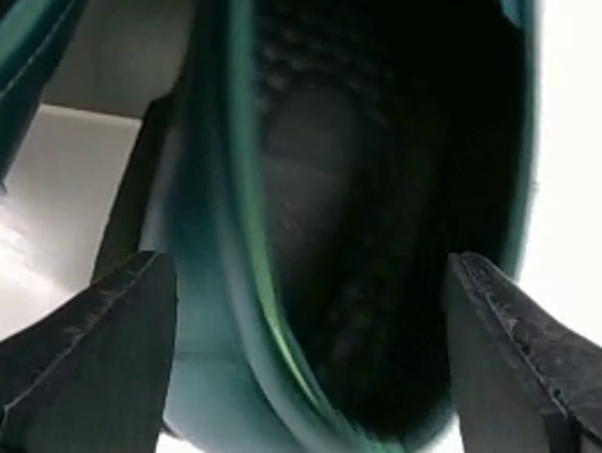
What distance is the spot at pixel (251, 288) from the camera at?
About 162 millimetres.
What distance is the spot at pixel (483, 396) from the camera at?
About 117 millimetres.
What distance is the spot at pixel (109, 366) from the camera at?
About 113 millimetres.
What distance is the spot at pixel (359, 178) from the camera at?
About 234 millimetres.
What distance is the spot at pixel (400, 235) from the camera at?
About 229 millimetres.
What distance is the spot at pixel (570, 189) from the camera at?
About 303 millimetres.
